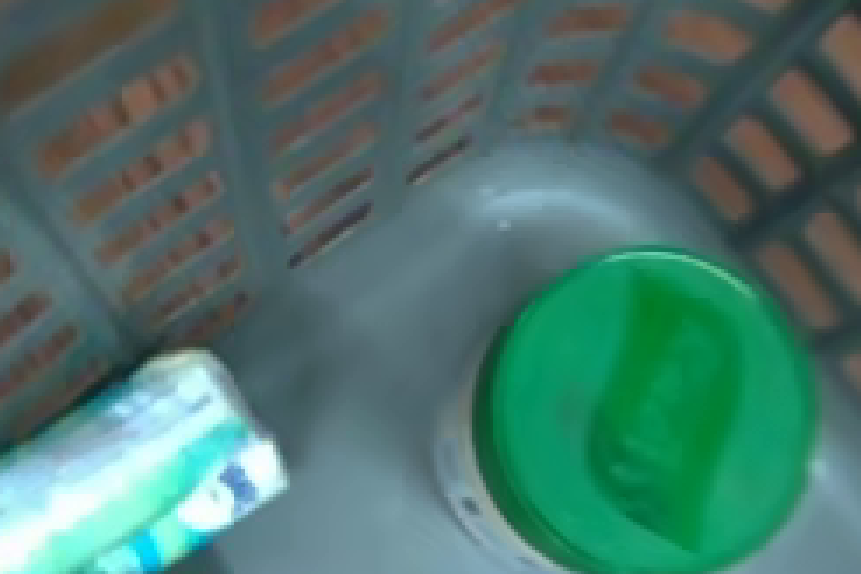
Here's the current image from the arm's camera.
From this vantage point, how far off is the green-lidded jar? I need it in millimeters. Roughly is fine. Tell me briefly.
=> That's 216 mm.
What gripper opening do I need for the green-lidded jar? I need it in millimeters. Roughly is fine. Tell me briefly.
=> Somewhere near 68 mm.
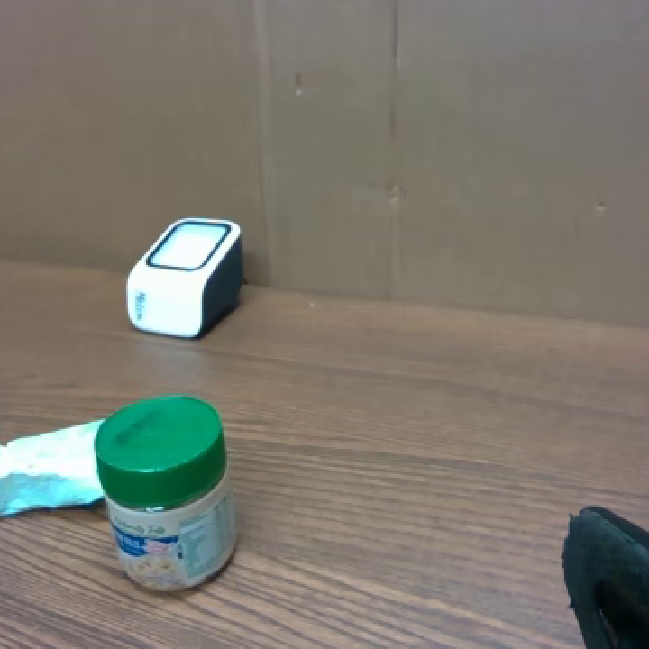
From this vantage point, how far off is the green-lidded jar at pixel (159, 442)? I need it in millimeters. Roughly is fine. Tell me briefly.
=> That's 293 mm.
